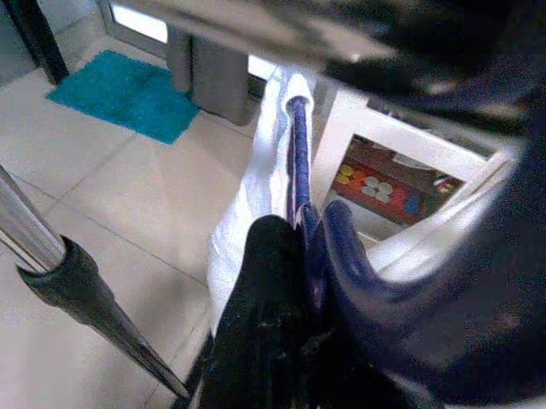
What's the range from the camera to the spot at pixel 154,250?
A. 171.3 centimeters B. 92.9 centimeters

B

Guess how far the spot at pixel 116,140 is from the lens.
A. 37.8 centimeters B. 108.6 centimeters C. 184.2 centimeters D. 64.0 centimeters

B

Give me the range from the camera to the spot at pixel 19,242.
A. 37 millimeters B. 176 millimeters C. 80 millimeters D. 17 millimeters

B

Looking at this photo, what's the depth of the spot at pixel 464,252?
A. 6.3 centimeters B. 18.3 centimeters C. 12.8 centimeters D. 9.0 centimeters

A

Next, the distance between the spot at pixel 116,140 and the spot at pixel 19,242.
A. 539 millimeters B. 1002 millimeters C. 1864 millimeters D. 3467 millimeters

B

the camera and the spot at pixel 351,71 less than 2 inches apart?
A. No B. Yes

A

